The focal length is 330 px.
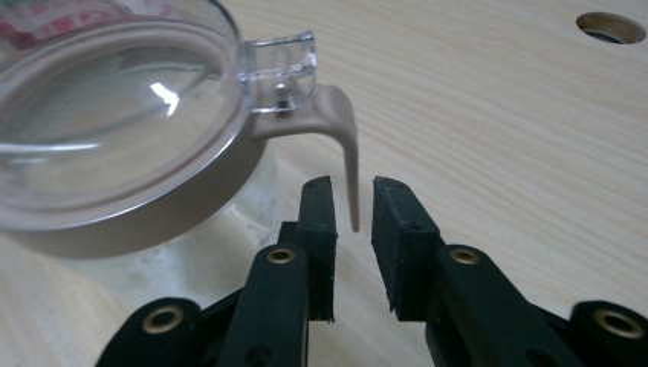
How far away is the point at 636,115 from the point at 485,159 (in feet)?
0.36

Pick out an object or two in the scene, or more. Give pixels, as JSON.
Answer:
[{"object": "jar", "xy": [115, 138]}]

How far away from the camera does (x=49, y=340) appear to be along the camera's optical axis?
0.14m

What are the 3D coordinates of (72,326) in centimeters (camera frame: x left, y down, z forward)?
(10.9, 6.2, 14.3)

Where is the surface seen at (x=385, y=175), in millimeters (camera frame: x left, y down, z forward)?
(-35, -5, 186)

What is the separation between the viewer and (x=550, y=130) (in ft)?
0.67

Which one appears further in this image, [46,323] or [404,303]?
[46,323]

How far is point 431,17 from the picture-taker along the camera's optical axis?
11.25 inches

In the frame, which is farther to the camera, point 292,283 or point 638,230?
point 638,230

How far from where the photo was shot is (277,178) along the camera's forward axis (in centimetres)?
18.5

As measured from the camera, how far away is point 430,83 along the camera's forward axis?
0.765ft

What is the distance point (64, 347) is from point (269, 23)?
262mm

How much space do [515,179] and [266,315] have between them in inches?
6.86

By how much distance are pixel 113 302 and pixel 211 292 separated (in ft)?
0.15

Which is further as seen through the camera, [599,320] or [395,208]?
[395,208]

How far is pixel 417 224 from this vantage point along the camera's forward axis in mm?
75

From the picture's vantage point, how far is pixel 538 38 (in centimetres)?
26.3

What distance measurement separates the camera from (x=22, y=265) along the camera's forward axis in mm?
161
